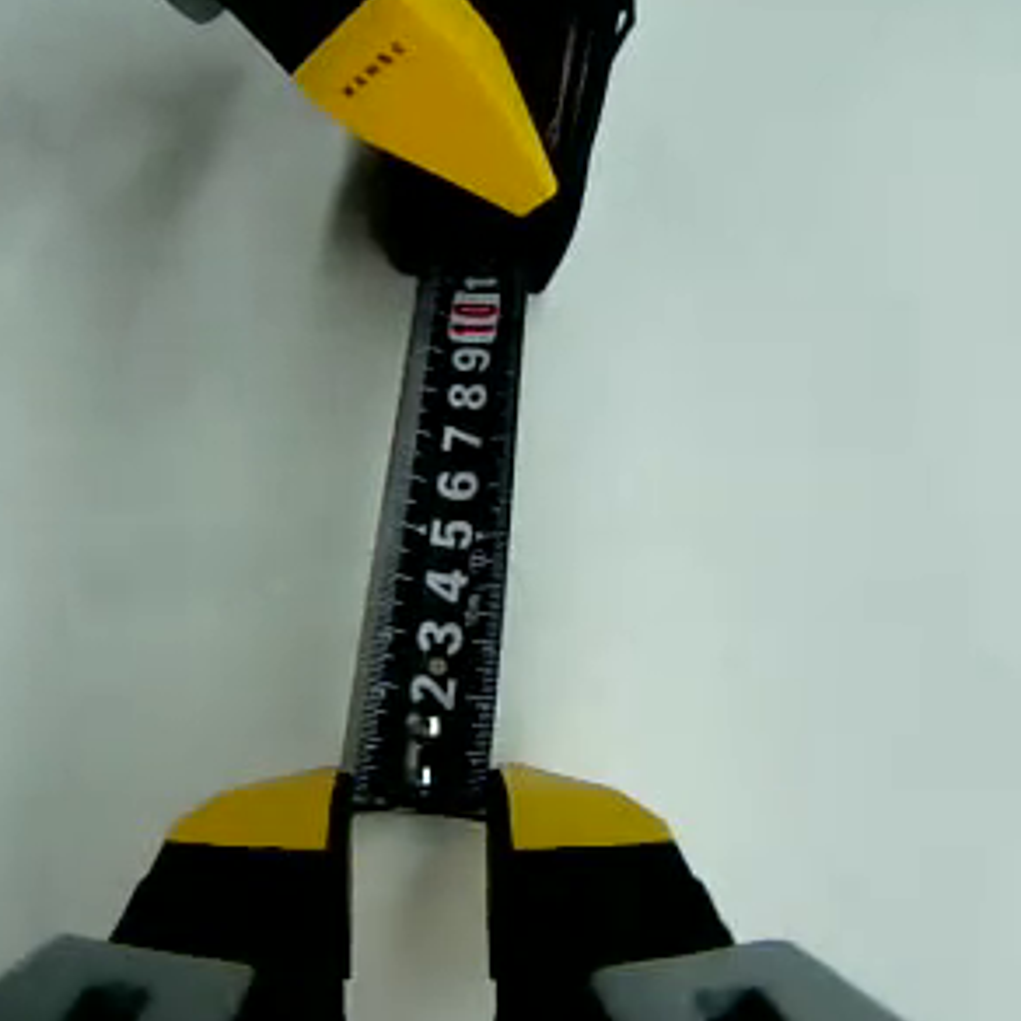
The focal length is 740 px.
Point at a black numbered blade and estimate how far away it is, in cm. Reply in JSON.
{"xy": [421, 732], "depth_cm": 11.3}
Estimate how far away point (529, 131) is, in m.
0.119
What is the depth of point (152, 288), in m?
0.176
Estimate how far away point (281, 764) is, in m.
0.128
